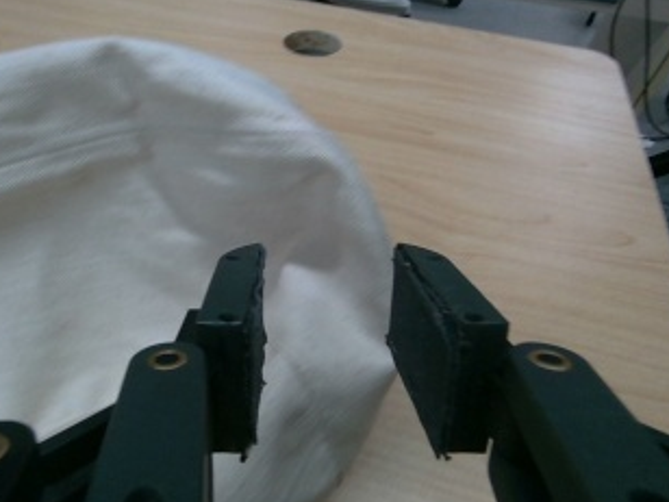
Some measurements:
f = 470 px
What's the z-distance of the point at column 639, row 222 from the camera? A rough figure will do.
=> The depth is 29 cm.
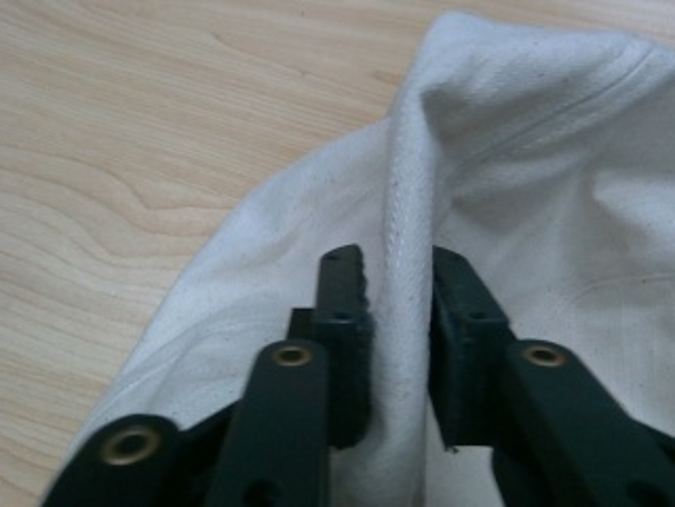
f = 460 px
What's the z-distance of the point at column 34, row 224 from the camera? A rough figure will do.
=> The depth is 20 cm.
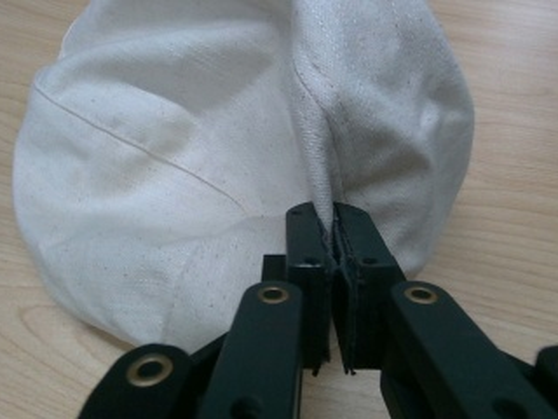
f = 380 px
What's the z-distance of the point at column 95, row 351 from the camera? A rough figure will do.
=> The depth is 15 cm.
